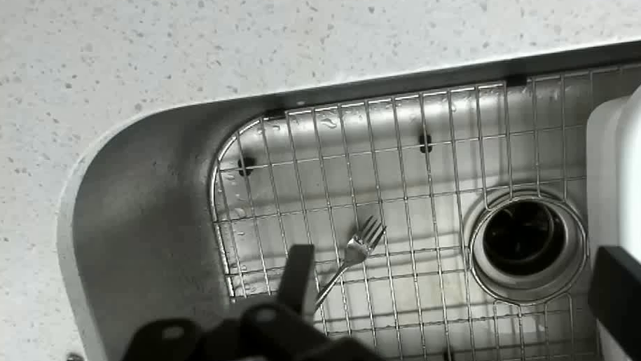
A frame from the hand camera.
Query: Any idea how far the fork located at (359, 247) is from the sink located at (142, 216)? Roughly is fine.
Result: 0.22 m
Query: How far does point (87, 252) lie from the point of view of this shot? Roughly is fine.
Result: 0.37 m
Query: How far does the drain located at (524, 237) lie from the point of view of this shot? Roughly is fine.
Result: 0.55 m
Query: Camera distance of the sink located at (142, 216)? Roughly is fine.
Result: 0.45 m
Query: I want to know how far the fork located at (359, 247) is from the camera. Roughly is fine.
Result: 0.54 m
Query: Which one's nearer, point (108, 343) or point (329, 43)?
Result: point (329, 43)
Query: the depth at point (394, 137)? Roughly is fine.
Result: 0.52 m
